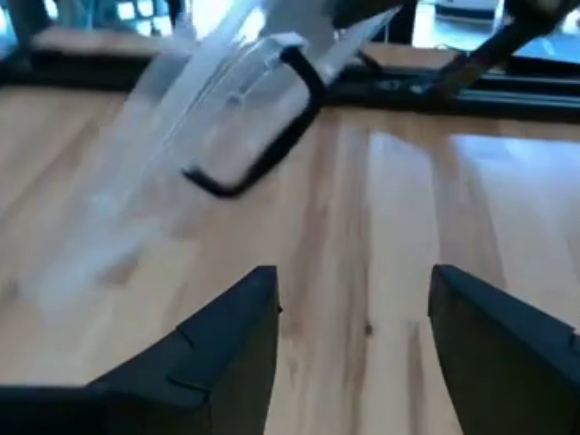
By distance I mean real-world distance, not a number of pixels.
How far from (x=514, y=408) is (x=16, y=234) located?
0.417 m

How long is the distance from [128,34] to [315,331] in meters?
0.537

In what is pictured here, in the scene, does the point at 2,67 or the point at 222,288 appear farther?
the point at 2,67

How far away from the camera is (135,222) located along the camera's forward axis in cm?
41.5

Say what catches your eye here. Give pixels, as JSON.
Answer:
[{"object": "black handle", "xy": [274, 152]}]

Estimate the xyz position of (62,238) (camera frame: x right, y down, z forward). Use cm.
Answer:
(-17.9, 1.6, 40.3)

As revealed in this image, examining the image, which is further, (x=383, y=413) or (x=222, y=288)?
(x=222, y=288)

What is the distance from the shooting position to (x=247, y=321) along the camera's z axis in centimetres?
7.7

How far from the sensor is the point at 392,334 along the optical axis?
1.077 ft

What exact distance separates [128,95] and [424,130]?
0.330 m

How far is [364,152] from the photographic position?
0.486 m

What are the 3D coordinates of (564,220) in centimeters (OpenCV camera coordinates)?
(22.0, 0.2, 40.6)

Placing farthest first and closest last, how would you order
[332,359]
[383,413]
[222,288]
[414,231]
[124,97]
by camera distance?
1. [124,97]
2. [414,231]
3. [222,288]
4. [332,359]
5. [383,413]

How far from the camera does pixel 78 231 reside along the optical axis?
40.7cm

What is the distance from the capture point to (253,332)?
3.08 inches

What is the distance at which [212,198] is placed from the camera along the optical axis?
1.431ft

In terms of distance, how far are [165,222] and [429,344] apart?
0.222 m

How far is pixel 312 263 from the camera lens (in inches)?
14.87
